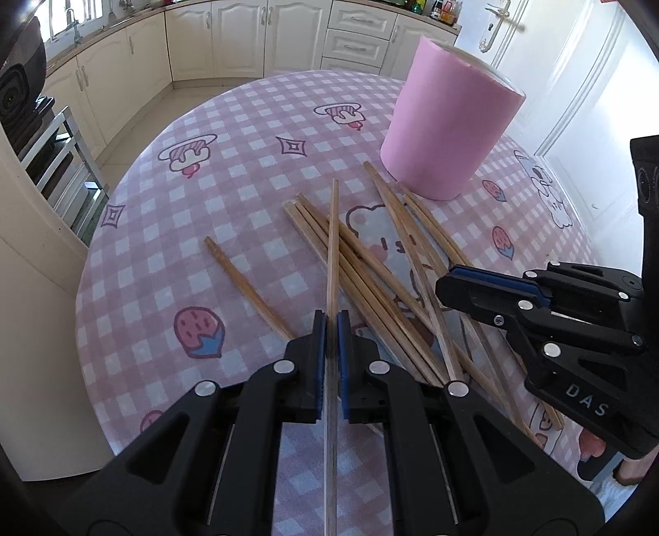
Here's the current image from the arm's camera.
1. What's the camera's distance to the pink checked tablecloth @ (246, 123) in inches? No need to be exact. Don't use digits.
eight inches
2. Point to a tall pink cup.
(448, 120)
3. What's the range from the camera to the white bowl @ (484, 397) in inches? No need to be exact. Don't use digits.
not visible
